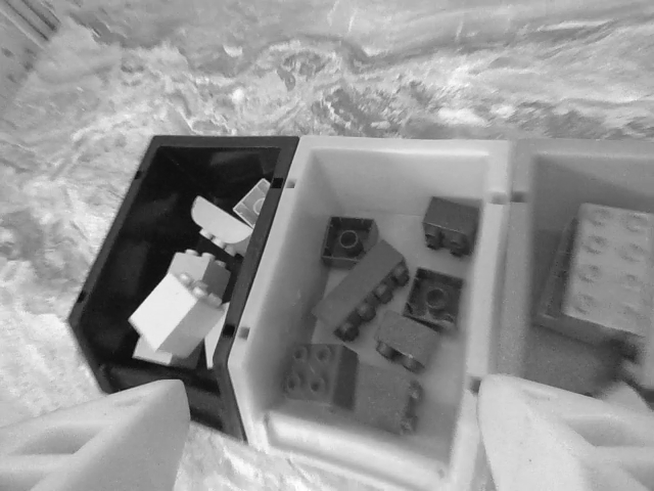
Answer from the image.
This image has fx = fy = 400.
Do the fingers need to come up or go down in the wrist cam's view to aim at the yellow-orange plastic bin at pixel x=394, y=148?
up

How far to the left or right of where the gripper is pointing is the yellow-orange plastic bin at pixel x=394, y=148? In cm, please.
right: 3.7 cm

